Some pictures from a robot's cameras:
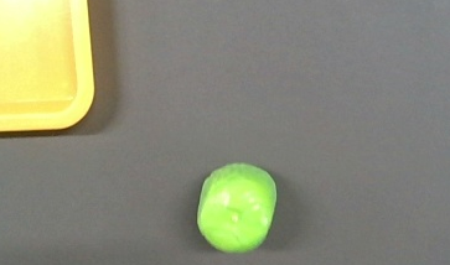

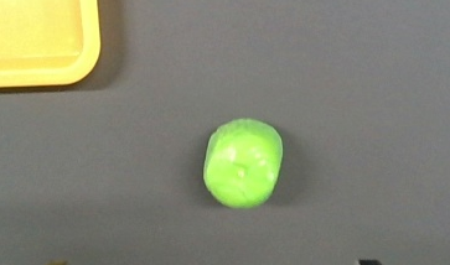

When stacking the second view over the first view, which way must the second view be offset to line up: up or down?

Down.

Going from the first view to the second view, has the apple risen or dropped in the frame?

Risen.

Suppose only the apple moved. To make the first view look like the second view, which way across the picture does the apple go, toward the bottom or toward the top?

Toward the top.

